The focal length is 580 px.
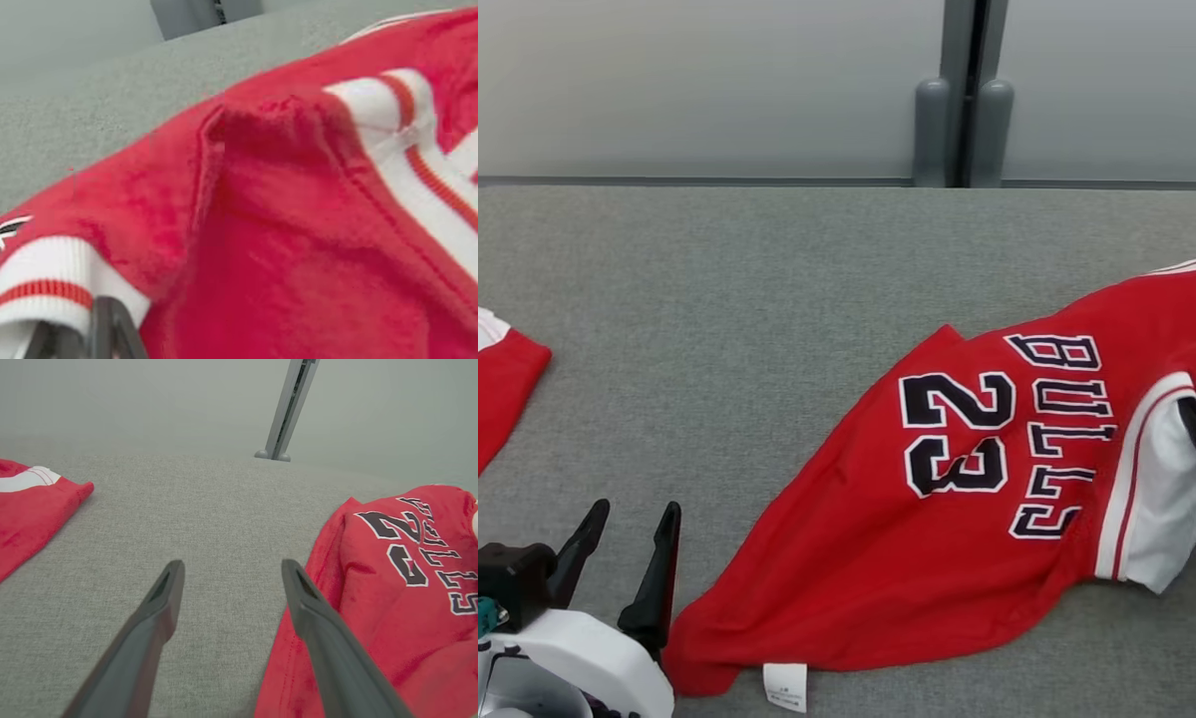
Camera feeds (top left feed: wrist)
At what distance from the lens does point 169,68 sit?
32.5cm

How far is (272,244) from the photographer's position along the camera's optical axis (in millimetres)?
163

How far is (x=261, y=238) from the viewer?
162mm

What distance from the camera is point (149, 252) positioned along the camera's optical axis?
0.409 feet

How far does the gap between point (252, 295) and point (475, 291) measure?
0.170ft

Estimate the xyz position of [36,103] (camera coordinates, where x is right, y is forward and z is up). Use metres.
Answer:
(-0.118, 0.337, 0.047)

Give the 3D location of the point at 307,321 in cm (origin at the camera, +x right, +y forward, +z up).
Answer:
(1.8, 16.1, -3.8)

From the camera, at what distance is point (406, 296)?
0.162m

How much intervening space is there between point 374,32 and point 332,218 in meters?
0.093

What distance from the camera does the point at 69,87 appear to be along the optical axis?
1.113 ft

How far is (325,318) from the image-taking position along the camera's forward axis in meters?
0.161

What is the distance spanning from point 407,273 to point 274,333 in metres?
0.035

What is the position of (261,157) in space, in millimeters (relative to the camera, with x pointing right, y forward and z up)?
(5, 159, 6)

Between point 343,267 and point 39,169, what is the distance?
17.5 cm

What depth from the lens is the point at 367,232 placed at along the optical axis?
6.33 inches

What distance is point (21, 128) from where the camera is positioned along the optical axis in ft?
1.052

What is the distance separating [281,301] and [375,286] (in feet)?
0.077
